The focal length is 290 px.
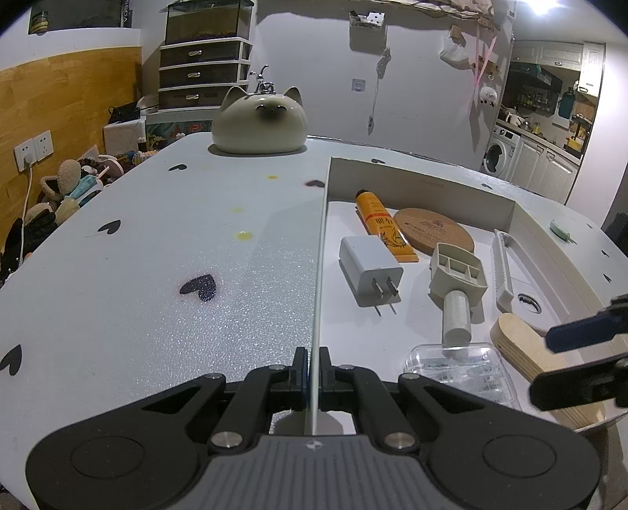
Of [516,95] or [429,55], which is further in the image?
[516,95]

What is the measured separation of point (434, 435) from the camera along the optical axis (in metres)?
0.062

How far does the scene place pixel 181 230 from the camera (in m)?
0.263

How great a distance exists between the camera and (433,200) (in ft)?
1.113

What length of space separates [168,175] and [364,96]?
1.015 metres

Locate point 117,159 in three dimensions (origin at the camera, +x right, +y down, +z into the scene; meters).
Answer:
(-0.706, -0.456, 0.809)

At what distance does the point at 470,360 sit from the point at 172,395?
0.169 metres

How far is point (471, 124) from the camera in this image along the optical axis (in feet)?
3.432

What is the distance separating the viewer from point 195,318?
0.185m

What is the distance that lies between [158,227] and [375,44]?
3.879 feet

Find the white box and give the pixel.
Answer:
[320, 251]

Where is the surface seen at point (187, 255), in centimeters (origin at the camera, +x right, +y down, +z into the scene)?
(-10.8, -2.6, 23.5)

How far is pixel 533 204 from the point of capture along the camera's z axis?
0.513 m

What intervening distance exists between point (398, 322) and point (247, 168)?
0.325 metres

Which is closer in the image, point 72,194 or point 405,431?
point 405,431

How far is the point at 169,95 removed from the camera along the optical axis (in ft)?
2.768

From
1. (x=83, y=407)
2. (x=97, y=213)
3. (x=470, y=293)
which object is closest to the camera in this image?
(x=83, y=407)

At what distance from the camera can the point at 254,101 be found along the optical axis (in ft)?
1.339
